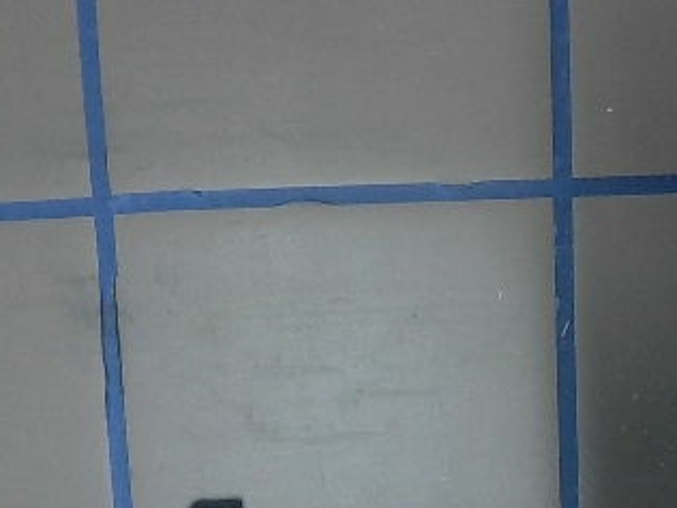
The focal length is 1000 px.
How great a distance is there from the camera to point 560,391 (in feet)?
1.66

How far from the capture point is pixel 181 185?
530 mm

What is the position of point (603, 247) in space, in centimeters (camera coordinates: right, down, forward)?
(13.3, -0.3, 49.5)

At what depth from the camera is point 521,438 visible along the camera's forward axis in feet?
1.68

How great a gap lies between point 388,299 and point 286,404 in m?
0.08

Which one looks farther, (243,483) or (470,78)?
(243,483)

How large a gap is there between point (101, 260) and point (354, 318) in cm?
13.5

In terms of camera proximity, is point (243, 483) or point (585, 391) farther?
point (243, 483)

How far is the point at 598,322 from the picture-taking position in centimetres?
49.9

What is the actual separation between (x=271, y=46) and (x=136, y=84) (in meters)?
0.07

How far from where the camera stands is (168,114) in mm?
527

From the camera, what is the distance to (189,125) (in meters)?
0.53

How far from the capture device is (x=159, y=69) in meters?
0.53

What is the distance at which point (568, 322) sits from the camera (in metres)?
0.50

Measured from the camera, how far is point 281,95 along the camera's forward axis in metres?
0.52

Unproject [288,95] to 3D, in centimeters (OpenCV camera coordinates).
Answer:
(-2.5, -8.0, 51.6)

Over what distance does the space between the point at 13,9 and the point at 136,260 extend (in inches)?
5.54

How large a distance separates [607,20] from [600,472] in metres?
0.23

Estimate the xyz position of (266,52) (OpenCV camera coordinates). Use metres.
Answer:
(-0.035, -0.102, 0.516)

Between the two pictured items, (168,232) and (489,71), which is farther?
(168,232)

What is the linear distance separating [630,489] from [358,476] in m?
0.14
